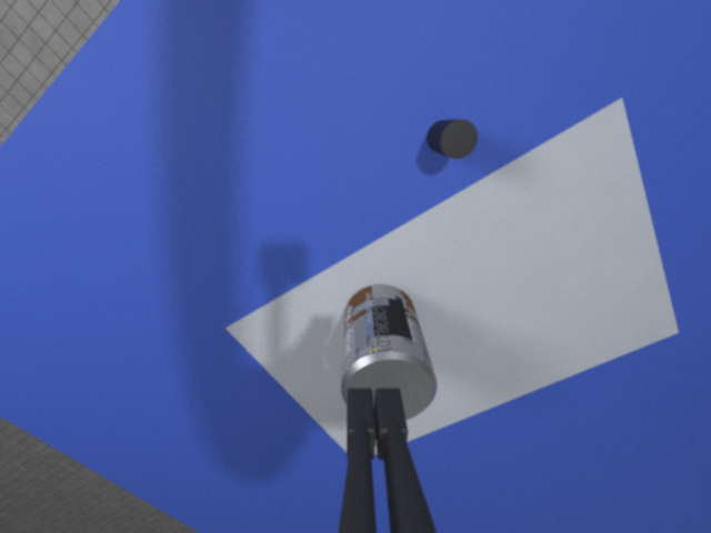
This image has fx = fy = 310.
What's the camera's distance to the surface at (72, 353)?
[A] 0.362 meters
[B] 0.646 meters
[A]
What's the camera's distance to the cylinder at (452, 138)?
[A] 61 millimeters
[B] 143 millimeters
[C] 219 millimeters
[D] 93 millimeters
[C]
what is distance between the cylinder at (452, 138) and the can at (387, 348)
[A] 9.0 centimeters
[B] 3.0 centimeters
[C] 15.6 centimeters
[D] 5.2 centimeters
[C]
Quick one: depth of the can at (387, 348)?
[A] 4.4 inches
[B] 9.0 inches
[B]
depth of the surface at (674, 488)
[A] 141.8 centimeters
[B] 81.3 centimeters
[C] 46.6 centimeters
[C]
